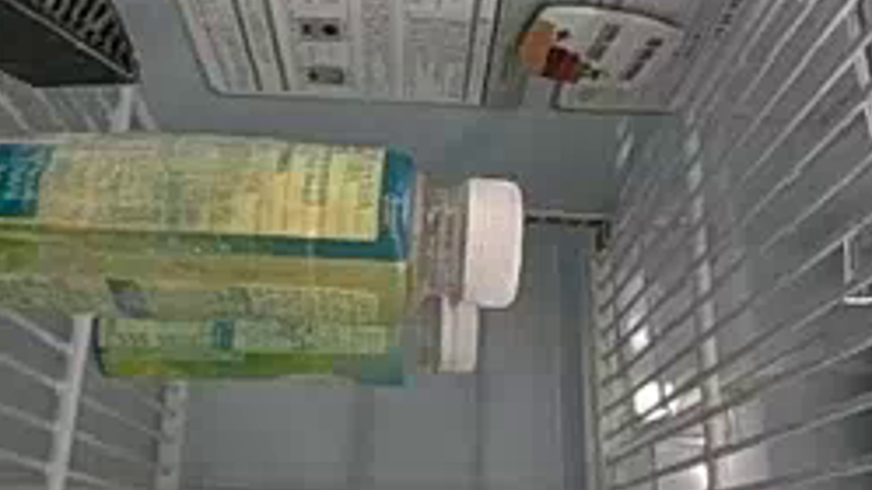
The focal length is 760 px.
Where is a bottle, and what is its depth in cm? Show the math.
Pixel: (113, 225)
Edge pixels: (210, 321), (216, 139)
Span in the image = √((216 - 210)² + (321 - 139)²) = 182 px
Actual span ≈ 5.5 cm
Distance = focal length × actual span / span in the image = 760 × 5.5 / 182 = 23.0 cm
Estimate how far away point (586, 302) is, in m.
0.534
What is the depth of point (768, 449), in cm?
51.3
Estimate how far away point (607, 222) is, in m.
0.514
